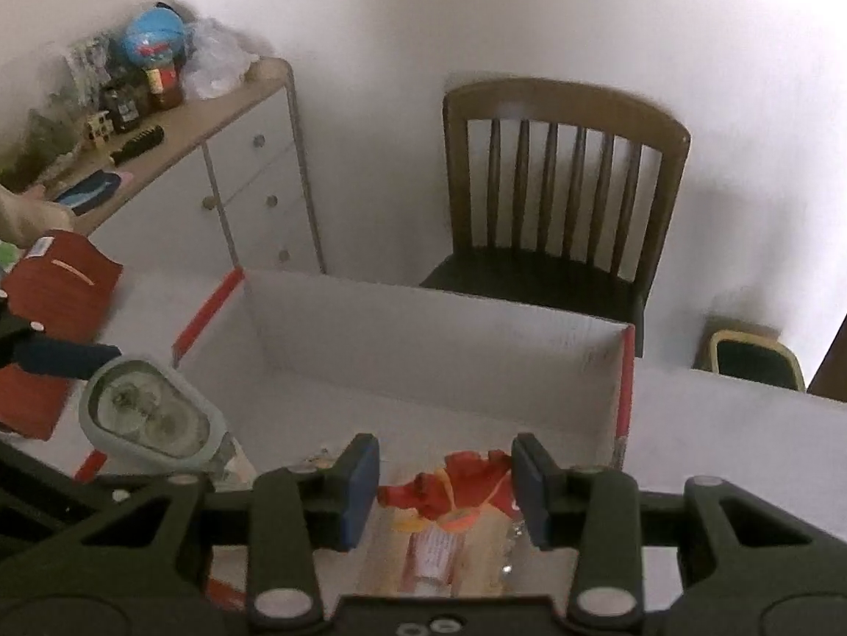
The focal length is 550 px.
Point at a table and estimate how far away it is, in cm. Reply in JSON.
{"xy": [789, 478], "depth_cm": 34.8}
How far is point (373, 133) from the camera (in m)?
1.103
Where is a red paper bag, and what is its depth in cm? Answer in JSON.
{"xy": [58, 286], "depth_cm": 46.6}
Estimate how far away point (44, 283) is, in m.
0.458
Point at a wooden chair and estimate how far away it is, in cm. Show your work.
Position in the image: (565, 191)
Opposite edges: (447, 176), (668, 230)
Span in pixels = √((668 - 447)² + (230 - 176)²) = 228 px
Real span ≈ 44.0 cm
Depth = focal length × real span / span in pixels = 550 × 44.0 / 228 = 106.1 cm
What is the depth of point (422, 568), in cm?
26.7
